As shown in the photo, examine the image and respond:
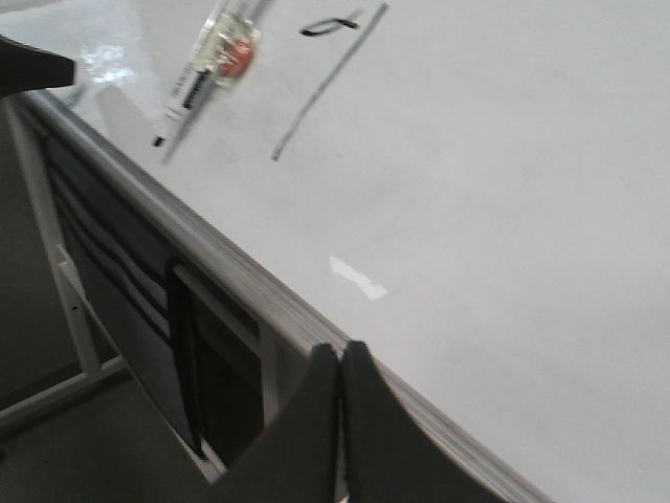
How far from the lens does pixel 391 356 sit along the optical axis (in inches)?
8.29

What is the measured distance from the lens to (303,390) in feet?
0.294

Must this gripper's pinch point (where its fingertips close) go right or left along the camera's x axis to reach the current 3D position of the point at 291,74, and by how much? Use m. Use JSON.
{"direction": "left", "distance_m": 0.029}

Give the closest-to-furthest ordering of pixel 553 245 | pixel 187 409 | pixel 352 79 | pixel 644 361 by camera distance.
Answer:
pixel 644 361 < pixel 553 245 < pixel 352 79 < pixel 187 409

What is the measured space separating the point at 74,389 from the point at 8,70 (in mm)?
979

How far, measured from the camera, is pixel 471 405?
0.187 meters

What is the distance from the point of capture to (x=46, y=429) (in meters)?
1.205

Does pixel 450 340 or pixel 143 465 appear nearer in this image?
pixel 450 340

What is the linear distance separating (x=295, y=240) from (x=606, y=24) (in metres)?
0.164

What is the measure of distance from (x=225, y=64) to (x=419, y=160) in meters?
0.165

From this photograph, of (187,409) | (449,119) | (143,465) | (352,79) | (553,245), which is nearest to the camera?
(553,245)

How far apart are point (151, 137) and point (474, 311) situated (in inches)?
10.79

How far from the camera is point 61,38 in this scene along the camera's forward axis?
0.535m

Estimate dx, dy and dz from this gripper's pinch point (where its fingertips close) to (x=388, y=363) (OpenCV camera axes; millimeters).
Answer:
(20, 18, 93)

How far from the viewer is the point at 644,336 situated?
0.536ft

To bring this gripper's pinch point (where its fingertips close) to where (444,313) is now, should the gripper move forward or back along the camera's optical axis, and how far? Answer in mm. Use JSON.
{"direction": "forward", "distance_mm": 86}

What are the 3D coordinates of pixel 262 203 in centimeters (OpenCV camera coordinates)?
(-4.3, -2.0, 28.3)

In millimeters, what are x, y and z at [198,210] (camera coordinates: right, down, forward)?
(-86, -19, 313)

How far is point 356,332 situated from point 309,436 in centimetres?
14.9

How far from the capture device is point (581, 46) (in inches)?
8.15

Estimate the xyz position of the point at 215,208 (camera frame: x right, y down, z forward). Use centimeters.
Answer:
(-7.4, -1.9, 30.5)

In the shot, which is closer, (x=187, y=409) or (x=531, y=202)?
(x=531, y=202)

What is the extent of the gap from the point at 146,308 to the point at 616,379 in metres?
0.458

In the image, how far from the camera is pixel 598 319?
0.172 m

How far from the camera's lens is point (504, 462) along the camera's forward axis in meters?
0.175

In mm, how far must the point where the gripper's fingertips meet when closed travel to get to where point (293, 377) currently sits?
184

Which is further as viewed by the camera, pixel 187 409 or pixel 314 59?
pixel 187 409
